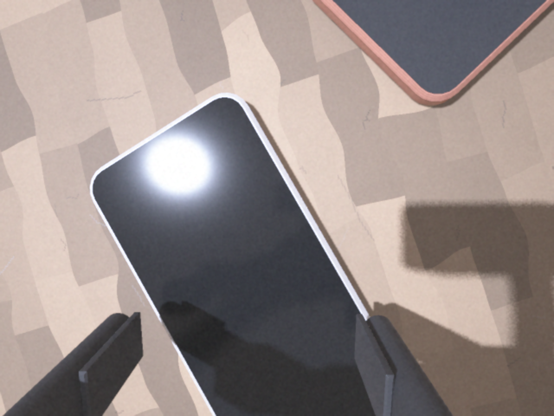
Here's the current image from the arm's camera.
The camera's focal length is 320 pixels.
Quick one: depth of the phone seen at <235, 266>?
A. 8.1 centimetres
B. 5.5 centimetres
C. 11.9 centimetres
C.
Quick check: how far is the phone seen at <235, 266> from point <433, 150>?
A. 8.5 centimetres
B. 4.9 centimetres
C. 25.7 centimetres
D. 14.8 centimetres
A.
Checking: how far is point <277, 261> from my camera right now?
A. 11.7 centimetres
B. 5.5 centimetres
A.
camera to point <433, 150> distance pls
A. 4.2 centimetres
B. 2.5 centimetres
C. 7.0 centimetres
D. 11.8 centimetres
D.
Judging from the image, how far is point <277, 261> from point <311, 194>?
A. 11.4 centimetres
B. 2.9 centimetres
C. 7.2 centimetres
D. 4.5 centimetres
B.
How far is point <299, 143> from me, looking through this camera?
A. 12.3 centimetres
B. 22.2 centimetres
A.
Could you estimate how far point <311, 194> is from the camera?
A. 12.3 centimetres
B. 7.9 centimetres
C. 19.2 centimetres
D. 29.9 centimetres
A.
